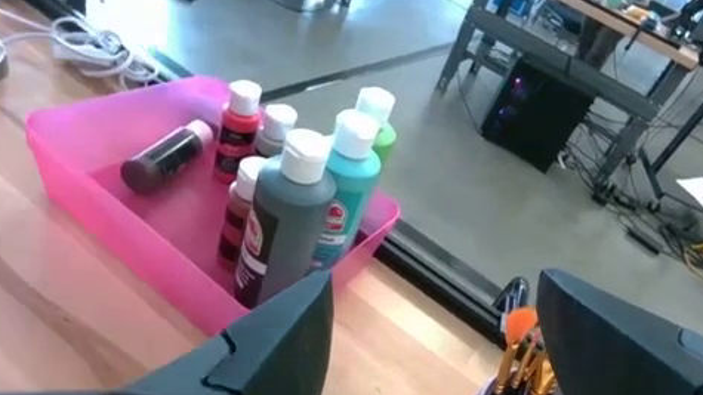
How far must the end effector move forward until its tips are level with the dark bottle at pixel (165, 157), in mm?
325

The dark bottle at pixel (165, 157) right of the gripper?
no

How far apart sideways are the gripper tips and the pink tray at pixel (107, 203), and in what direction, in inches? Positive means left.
8.4

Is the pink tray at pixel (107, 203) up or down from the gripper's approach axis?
down

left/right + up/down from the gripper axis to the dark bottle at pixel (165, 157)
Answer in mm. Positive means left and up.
[224, -51]

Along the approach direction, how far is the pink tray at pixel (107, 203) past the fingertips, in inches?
8.4

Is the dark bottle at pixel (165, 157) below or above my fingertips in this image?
above

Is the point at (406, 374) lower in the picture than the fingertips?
yes

